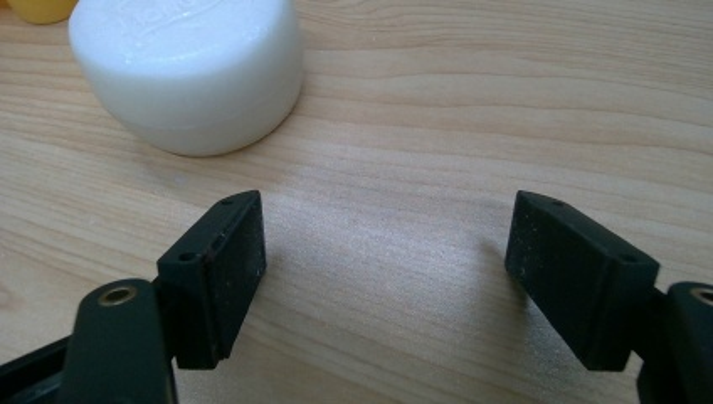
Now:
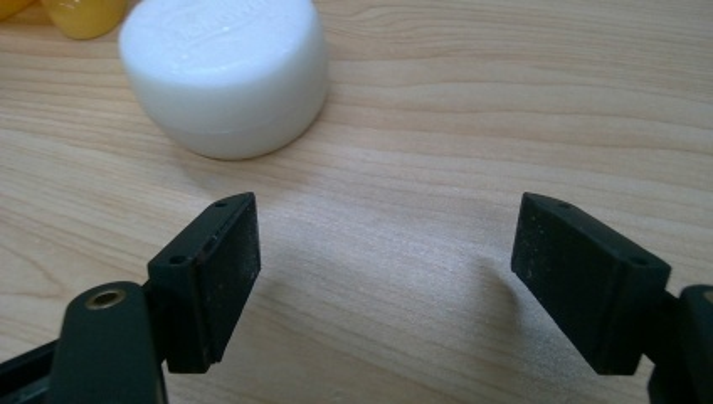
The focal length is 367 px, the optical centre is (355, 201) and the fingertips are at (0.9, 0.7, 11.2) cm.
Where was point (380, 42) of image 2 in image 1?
[362, 31]
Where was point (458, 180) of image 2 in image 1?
[440, 179]
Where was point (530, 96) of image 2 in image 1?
[518, 89]
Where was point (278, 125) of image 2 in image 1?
[246, 119]
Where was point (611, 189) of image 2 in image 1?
[600, 189]
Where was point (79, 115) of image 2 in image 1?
[36, 106]
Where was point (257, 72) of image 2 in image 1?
[219, 62]
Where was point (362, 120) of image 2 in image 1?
[340, 114]
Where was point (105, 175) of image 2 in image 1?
[61, 173]
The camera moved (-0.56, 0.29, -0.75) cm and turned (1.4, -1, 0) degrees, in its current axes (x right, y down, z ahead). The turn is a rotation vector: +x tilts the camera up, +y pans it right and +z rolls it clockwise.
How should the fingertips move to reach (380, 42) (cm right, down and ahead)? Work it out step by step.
Match in image 1: (362, 31)
Lens distortion: small
With the camera's turn undone = (362, 31) rotated by (-1.4, 1, 0) degrees = (368, 42)
Shift in x = 368 - 380 = -12 px
Pixels from centre = 368 - 355 = 13 px
Depth = (focal length * move right - pixels from centre * move ahead) / shift = (367 * (-0.56) - 13 * (-0.75)) / (-12) = (-205.52 - (-9.75)) / (-12) = -195.77 / (-12) = 16.3 cm
Right of the camera = (x - centre x) * depth / focal length = (380 - 355) * 16.3 / 367 = 1.1 cm
Down from the camera = (y - centre y) * depth / focal length = (42 - 201) * 16.3 / 367 = -7.1 cm
Offset = (right, down, depth) - fingertips = (1.1, -7.1, 16.3) - (0.9, 0.7, 11.2) = (0.2, -7.8, 5.1) cm
Between the fingers? no
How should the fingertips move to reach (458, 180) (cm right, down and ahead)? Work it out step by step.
Match in image 1: (440, 179)
Lens distortion: small
With the camera's turn undone = (440, 179) rotated by (-1.4, 1, 0) degrees = (447, 188)
Shift in x = 447 - 458 = -11 px
Pixels from centre = 447 - 355 = 92 px
Depth = (focal length * move right - pixels from centre * move ahead) / shift = (367 * (-0.56) - 92 * (-0.75)) / (-11) = (-205.52 - (-69)) / (-11) = -136.52 / (-11) = 12.4 cm
Right of the camera = (x - centre x) * depth / focal length = (458 - 355) * 12.4 / 367 = 3.5 cm
Down from the camera = (y - centre y) * depth / focal length = (180 - 201) * 12.4 / 367 = -0.7 cm
Offset = (right, down, depth) - fingertips = (3.5, -0.7, 12.4) - (0.9, 0.7, 11.2) = (2.6, -1.4, 1.2) cm
Between the fingers? no
